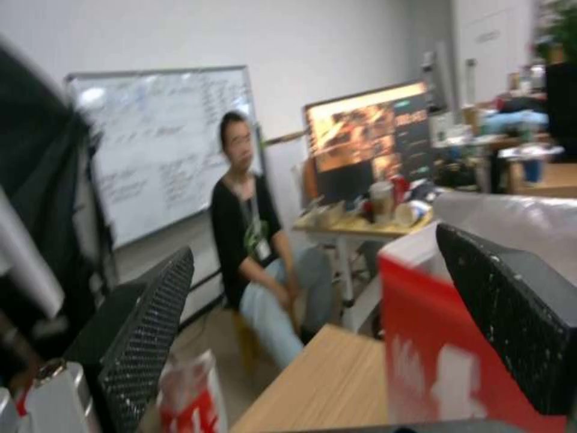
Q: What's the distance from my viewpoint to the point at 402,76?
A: 5.18m
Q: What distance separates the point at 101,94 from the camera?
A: 1.87m
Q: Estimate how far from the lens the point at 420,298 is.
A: 0.26m
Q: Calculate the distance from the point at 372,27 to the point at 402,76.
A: 1.11m
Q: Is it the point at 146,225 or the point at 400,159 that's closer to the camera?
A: the point at 400,159
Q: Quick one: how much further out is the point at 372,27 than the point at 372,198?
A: 3.10m
